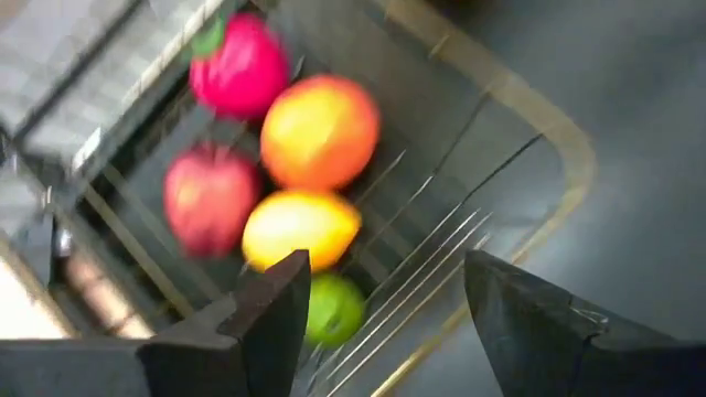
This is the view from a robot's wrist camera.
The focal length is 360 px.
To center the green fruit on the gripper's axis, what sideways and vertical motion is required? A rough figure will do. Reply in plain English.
Just 2 centimetres left and 9 centimetres down.
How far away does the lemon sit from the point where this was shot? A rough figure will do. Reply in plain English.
I'd estimate 23 centimetres.
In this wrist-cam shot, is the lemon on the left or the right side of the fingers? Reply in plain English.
Looks like left.
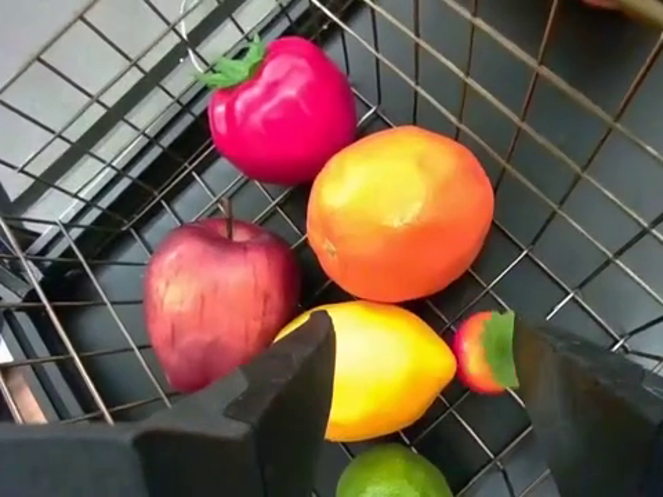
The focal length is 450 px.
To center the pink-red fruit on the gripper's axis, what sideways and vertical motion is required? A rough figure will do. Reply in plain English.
Just 6 centimetres left and 5 centimetres up.
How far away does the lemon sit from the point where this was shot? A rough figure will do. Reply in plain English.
I'd estimate 17 centimetres.
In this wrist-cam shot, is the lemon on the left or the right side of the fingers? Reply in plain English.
Looks like left.
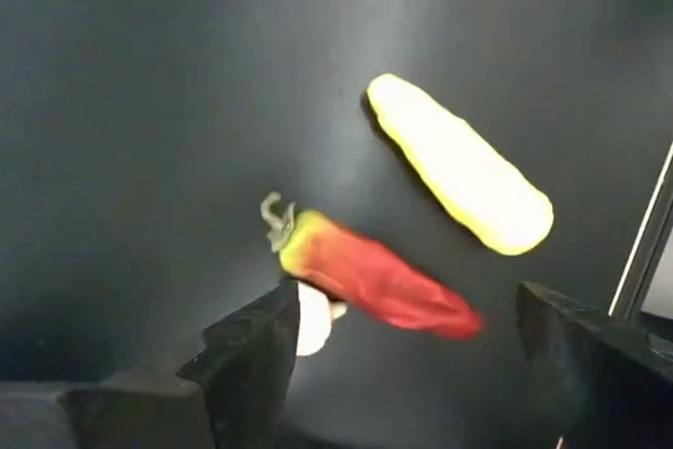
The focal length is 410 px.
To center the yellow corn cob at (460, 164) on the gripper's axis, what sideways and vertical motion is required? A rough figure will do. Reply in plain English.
Just 3 centimetres right and 2 centimetres up.
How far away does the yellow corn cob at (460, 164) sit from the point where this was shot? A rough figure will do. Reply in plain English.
I'd estimate 21 centimetres.
